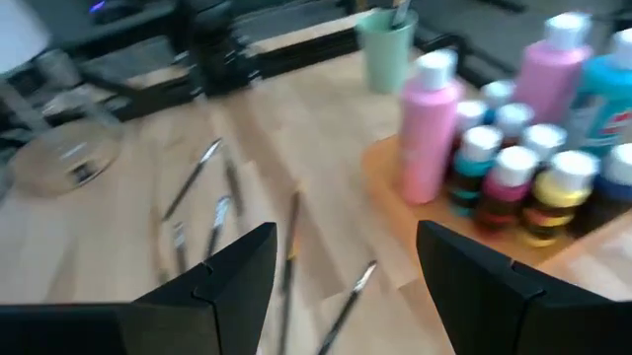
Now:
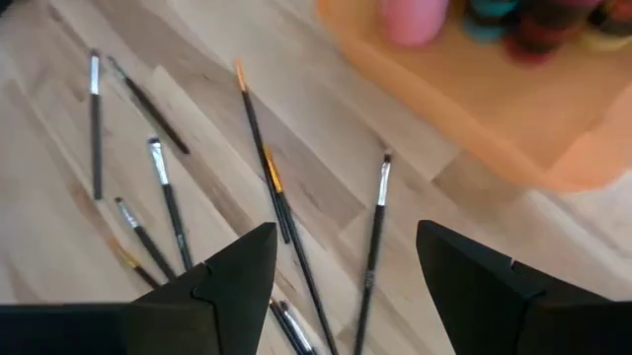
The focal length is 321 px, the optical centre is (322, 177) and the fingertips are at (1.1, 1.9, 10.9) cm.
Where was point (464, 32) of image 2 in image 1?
[448, 206]
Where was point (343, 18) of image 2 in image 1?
[376, 172]
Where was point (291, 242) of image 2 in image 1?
[284, 295]
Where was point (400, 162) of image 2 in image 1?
[380, 269]
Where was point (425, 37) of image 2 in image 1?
[421, 200]
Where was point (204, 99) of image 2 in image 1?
[270, 188]
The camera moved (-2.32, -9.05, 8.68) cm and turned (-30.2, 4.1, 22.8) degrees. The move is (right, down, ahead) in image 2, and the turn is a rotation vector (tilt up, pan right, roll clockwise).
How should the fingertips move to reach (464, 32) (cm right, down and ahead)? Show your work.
Match in image 1: (448, 206)
Lens distortion: small
Without the rotation = (448, 206) rotated by (30.2, -4.1, -22.8) degrees = (403, -22)
Shift in x = 403 − 464 = -61 px
Pixels from centre = 403 − 322 = 81 px
Depth = (focal length × move right − pixels from centre × move ahead) / shift = (321 × (-2.32) − 81 × 8.68) / (-61) = (-744.72 − 703.08) / (-61) = -1447.8 / (-61) = 23.7 cm
Right of the camera ≈ 10.7 cm
Down from the camera ≈ -10.9 cm
Offset = (right, down, depth) − fingertips = (10.7, -10.9, 23.7) − (1.1, 1.9, 10.9) = (9.6, -12.8, 12.8) cm
Between the fingers? no
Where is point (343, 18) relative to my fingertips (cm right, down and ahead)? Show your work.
Match in image 1: (376, 172)
Lens distortion: small
Without the rotation = (376, 172) rotated by (30.2, -4.1, -22.8) degrees = (315, -32)
Shift in y = -32 − 18 = -50 px
Pixels from centre = -32 − 177 = -209 px
Depth = (focal length × move down − pixels from centre × move ahead) / shift = (321 × (-9.05) − (-209) × 8.68) / (-50) = (-2905.05 − (-1814.12)) / (-50) = -1090.93 / (-50) = 21.8 cm
Right of the camera = (x − centre x) × depth / focal length = (343 − 322) × 21.8 / 321 = 1.4 cm
Down from the camera = (y − centre y) × depth / focal length = (18 − 177) × 21.8 / 321 = -10.8 cm
Offset = (right, down, depth) − fingertips = (1.4, -10.8, 21.8) − (1.1, 1.9, 10.9) = (0.3, -12.7, 10.9) cm
Between the fingers? no
